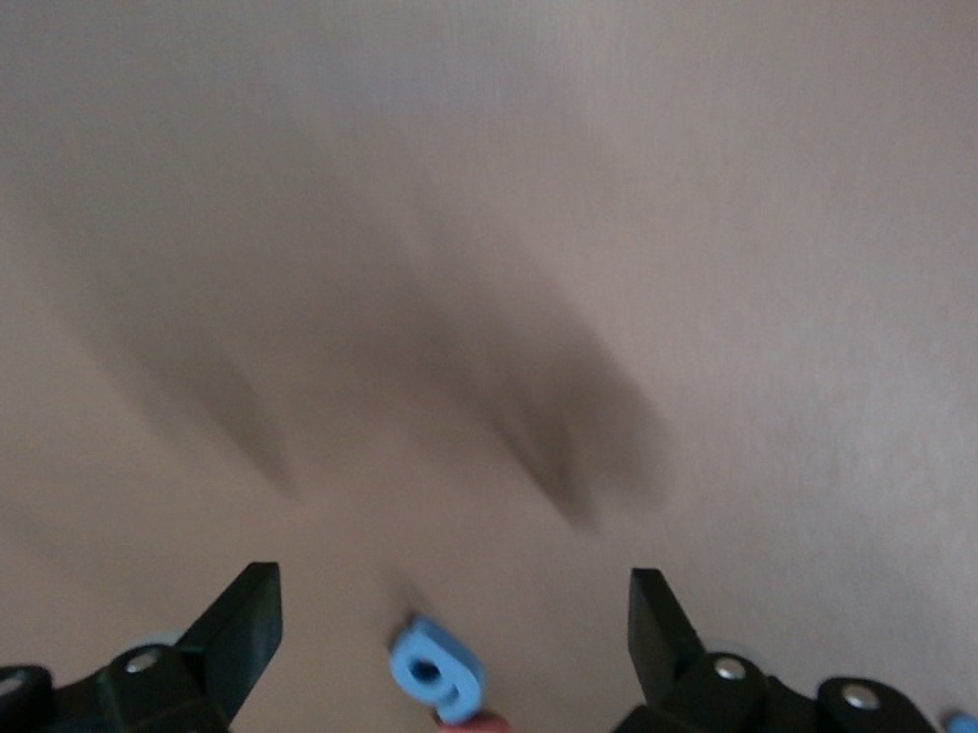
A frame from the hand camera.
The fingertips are 3 cm off the table.
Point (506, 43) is 0 cm above the table.
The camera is 17 cm above the table.
